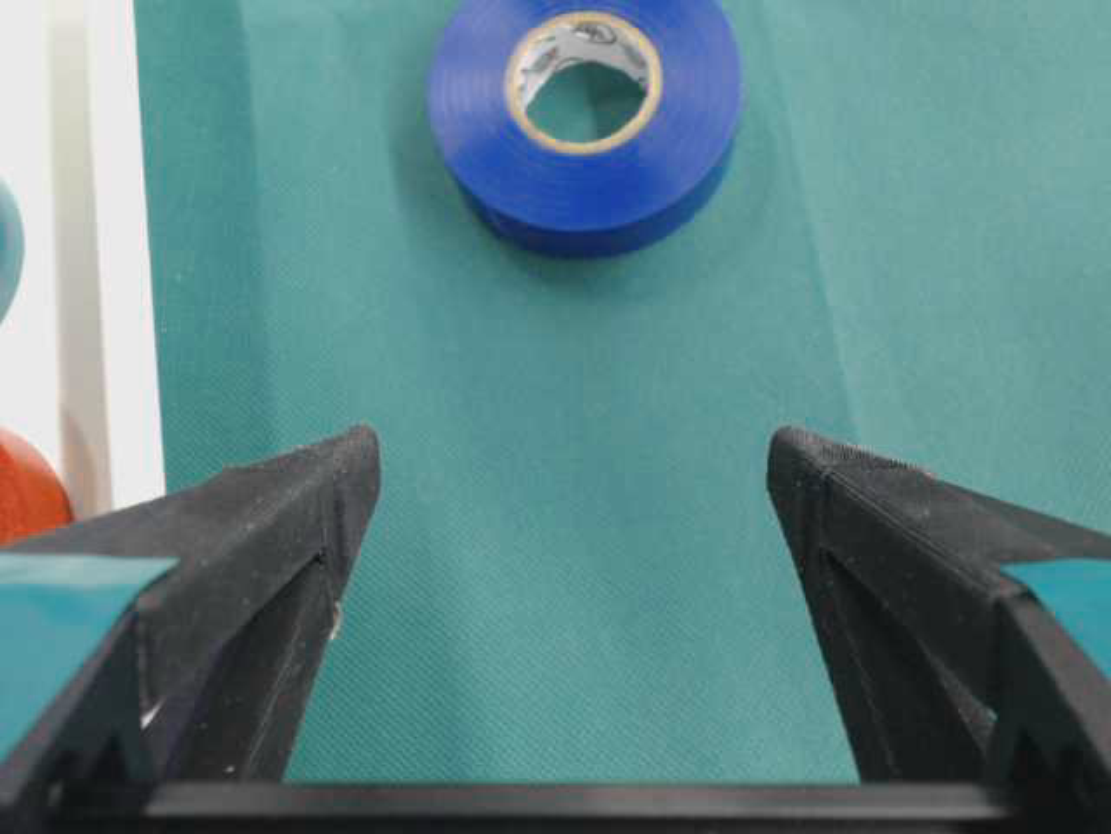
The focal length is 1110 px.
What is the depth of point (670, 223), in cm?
25.6
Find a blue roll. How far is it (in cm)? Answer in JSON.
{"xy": [611, 195], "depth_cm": 24.8}
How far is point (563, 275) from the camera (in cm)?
26.3
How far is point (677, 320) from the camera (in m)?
0.26
